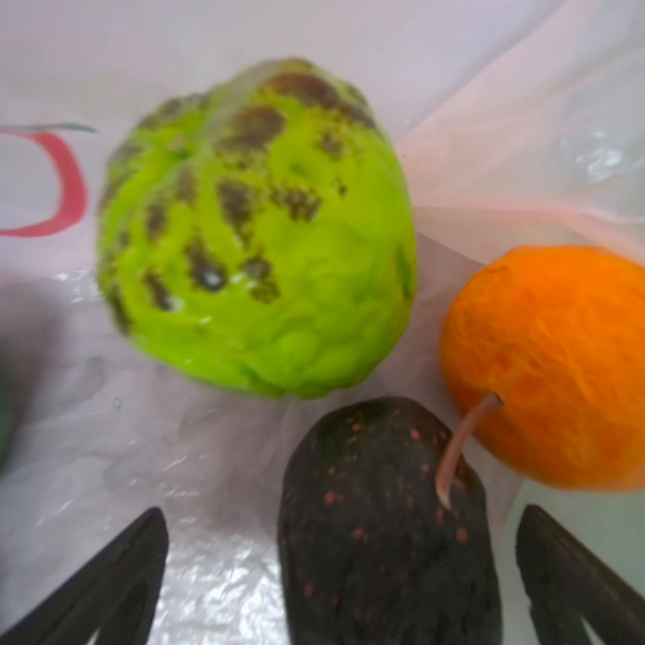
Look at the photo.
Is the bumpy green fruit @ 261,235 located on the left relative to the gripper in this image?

yes

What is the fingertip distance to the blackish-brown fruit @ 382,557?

26 millimeters

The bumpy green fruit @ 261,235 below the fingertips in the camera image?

no

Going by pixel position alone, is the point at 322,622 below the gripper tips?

yes

